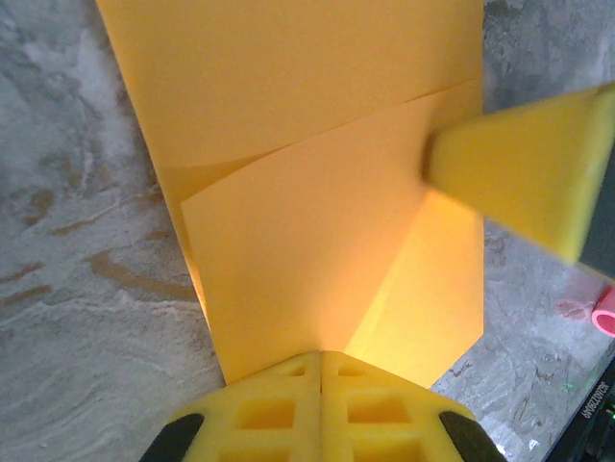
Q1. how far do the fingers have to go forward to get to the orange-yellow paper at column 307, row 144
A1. I'd say 0.8 cm.

